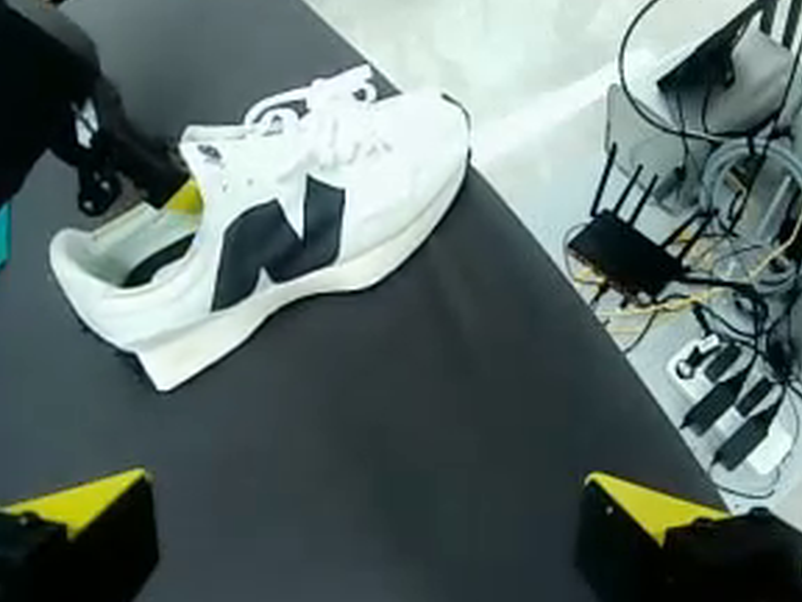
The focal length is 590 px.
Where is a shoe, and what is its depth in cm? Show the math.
Location: (324, 196)
Edges: (226, 129), (310, 293)
Size in pixels = sqrt((310 - 226)**2 + (293 - 129)**2) = 184 px
Actual size ~ 11.7 cm
Depth = focal length * actual size / size in pixels = 590 * 11.7 / 184 = 37.5 cm
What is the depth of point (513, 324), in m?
0.349
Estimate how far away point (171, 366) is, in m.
0.377
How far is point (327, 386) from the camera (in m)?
0.360
